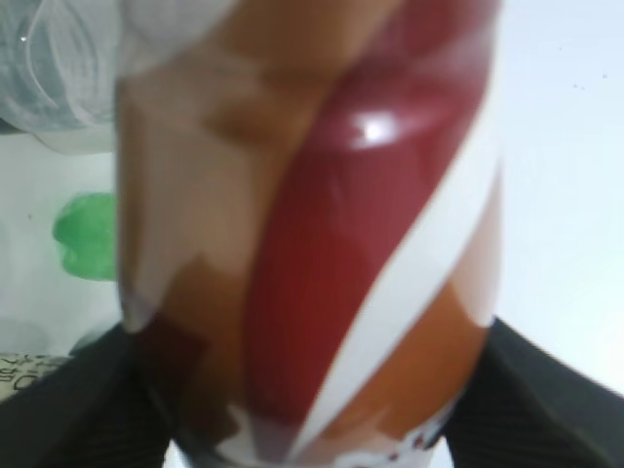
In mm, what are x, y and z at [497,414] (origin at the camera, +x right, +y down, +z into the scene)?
(31, 33, 81)

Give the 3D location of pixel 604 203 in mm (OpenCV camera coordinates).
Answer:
(197, -9, 327)

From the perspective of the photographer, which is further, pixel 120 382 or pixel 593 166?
pixel 593 166

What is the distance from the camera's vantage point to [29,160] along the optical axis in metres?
0.298

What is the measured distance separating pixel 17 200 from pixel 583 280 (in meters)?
0.375

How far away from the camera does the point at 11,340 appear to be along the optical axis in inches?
10.93

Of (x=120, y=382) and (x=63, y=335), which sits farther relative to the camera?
(x=63, y=335)

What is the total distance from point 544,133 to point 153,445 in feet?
1.019

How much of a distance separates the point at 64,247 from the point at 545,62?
1.095 ft

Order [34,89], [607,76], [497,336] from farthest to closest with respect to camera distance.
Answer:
1. [607,76]
2. [34,89]
3. [497,336]

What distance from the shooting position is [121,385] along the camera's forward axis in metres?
0.078

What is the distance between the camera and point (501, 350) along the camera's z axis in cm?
8.2

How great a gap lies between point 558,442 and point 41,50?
0.187 metres

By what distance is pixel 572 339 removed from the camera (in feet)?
1.149

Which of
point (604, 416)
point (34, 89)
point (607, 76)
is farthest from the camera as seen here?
point (607, 76)

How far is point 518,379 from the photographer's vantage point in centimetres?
7.4

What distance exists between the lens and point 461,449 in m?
0.097

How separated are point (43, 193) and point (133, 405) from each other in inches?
10.63

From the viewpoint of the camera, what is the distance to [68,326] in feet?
1.056

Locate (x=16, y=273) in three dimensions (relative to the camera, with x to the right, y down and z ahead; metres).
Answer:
(-0.174, 0.033, 0.282)

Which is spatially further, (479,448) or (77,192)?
(77,192)

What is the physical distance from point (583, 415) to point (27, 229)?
0.311 m

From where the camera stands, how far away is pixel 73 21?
172mm
